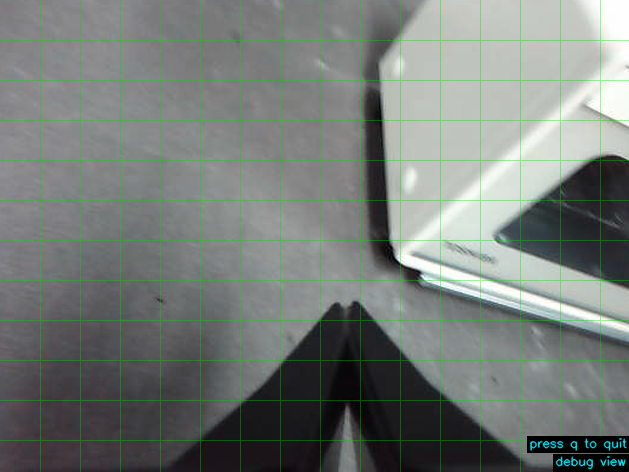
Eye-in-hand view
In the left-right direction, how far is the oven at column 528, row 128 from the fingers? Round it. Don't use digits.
right nine centimetres

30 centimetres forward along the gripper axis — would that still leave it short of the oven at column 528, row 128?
no

